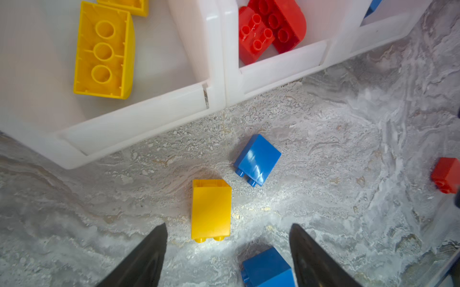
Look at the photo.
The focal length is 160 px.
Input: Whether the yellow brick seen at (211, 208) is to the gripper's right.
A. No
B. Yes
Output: A.
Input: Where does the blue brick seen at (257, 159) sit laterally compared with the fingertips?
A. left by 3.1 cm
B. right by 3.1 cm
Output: B.
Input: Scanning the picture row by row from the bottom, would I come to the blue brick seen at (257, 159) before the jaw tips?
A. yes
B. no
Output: B.
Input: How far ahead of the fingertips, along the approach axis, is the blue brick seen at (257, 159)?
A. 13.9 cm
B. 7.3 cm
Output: B.
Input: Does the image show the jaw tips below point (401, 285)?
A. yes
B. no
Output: B.
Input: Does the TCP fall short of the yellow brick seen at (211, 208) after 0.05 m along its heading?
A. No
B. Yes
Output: A.
